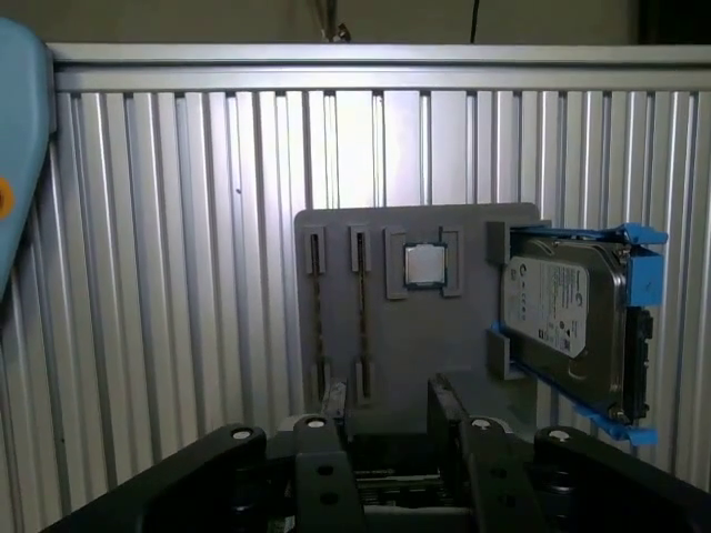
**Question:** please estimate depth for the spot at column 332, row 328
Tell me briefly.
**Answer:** Estimated at 36.8 cm.

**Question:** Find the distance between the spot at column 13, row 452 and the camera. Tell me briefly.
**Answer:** Roughly 36.8 cm from the viewpoint.

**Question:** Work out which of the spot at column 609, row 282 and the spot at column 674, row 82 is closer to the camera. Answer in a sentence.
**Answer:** The spot at column 609, row 282 is nearer the lens.

